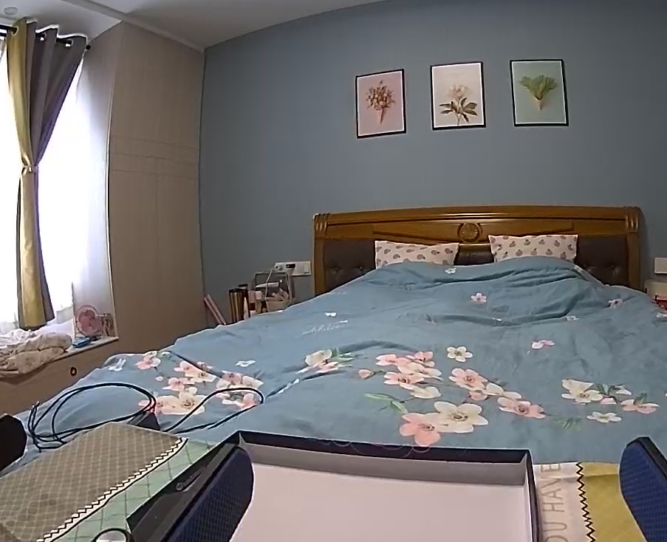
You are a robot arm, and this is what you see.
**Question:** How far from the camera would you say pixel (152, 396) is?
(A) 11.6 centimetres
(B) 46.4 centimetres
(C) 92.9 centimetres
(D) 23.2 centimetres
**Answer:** C

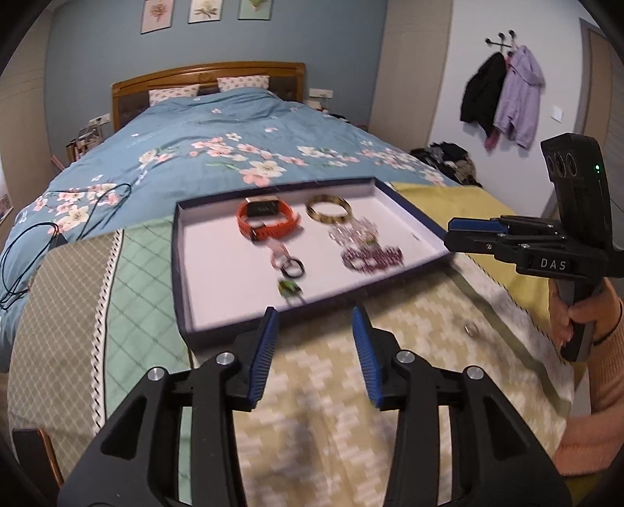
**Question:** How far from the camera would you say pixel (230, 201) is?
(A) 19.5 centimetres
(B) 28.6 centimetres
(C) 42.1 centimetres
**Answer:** B

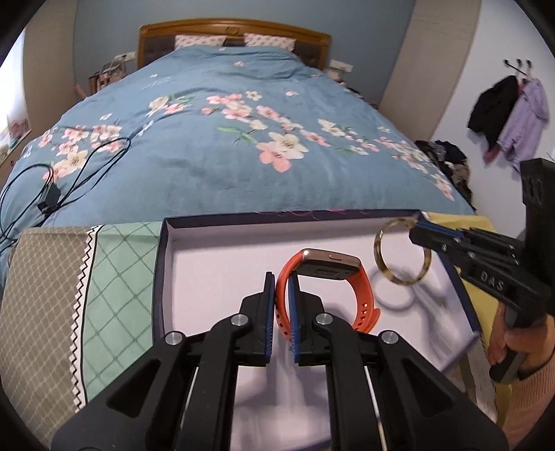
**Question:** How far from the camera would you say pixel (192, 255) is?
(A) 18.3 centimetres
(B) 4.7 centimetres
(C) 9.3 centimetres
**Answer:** A

